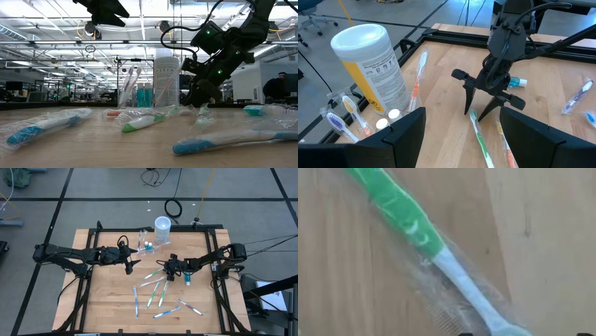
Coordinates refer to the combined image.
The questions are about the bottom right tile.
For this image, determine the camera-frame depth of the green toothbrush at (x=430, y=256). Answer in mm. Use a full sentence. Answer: Relative to the camera, the green toothbrush at (x=430, y=256) sits at a depth of 122 mm.
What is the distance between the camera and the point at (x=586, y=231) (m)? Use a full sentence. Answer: The depth of the point at (x=586, y=231) is 0.13 m.
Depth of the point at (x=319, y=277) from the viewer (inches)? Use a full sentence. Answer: The point at (x=319, y=277) is at a depth of 5 in.
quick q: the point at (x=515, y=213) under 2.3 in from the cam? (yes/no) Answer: No.
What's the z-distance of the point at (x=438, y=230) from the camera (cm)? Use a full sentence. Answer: Seen from the camera, the point at (x=438, y=230) lies at a depth of 13 cm.
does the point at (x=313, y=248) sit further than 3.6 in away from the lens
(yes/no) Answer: Yes.
